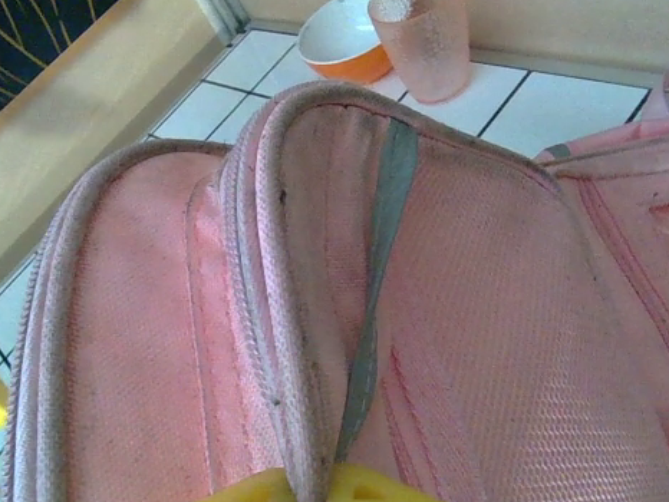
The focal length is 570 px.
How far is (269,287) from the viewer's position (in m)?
0.091

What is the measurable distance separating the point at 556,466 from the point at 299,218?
11.3 cm

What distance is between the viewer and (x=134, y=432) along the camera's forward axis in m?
0.094

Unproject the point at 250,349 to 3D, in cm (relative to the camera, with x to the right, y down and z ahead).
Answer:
(-1.3, 1.6, 8.9)

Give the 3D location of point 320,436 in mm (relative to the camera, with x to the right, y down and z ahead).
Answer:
(-2, 27, 80)

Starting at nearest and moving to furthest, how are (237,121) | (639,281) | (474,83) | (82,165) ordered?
(639,281), (474,83), (237,121), (82,165)

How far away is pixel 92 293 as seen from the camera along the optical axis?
106mm

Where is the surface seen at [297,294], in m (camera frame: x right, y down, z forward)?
(-0.006, 0.007, 0.092)

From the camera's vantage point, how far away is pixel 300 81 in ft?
2.112

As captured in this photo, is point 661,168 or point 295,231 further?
point 661,168

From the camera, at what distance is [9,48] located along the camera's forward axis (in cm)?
64.5

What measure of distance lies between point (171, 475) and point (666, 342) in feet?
0.848

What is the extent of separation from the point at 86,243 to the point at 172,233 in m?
0.018

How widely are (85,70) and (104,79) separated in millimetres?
26

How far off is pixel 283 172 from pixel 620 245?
9.48 inches

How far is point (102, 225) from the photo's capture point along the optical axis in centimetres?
11.6

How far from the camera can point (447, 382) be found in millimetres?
157

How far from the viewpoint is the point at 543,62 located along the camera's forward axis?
1.688ft

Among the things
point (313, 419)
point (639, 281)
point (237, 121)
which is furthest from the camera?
point (237, 121)

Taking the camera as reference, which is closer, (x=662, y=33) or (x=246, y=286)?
(x=246, y=286)

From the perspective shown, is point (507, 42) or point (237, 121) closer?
point (507, 42)

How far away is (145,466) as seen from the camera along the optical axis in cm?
9.2

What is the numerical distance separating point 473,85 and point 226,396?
487 millimetres
